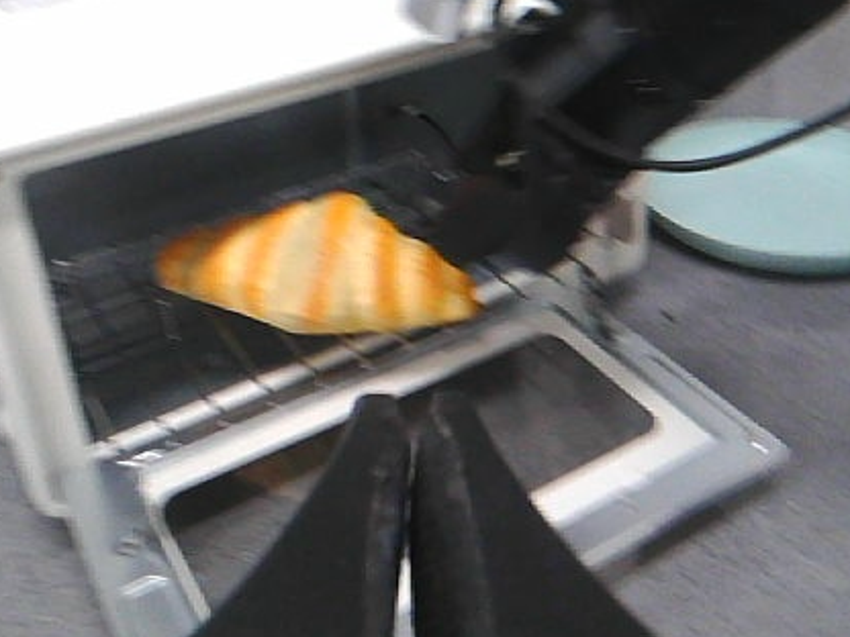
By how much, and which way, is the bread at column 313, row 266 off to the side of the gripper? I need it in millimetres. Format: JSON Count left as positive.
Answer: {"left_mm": 40}
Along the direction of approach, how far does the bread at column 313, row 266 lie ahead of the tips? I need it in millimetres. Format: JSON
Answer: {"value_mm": 313}
